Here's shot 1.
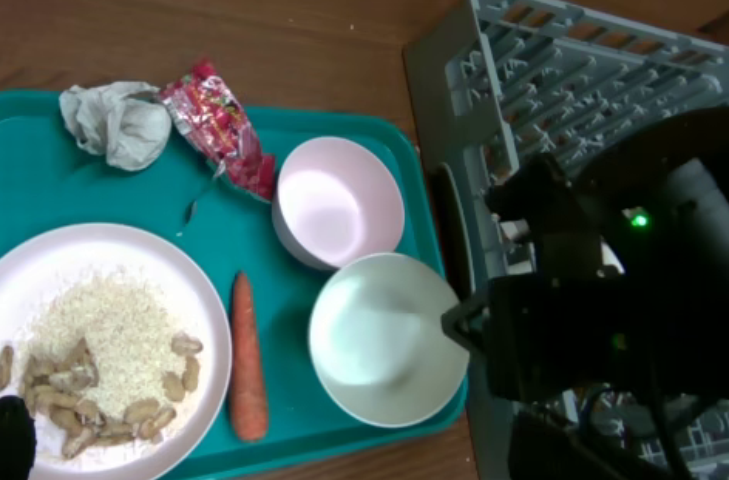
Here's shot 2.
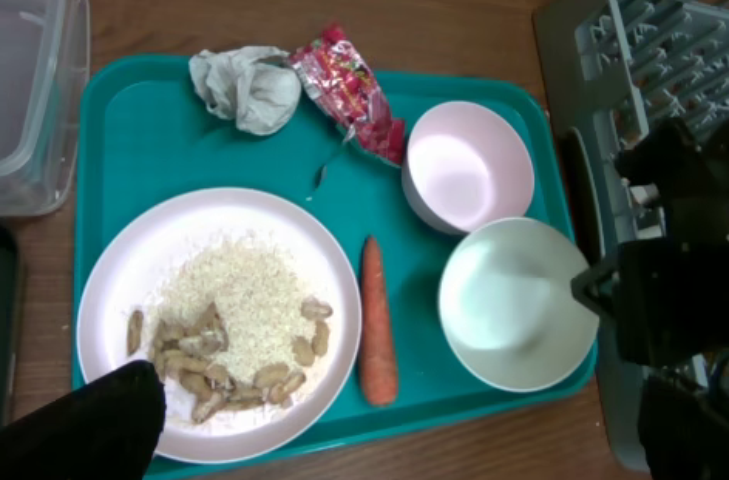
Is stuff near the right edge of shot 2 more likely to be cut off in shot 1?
no
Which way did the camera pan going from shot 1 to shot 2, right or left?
left
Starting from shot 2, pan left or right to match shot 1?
right
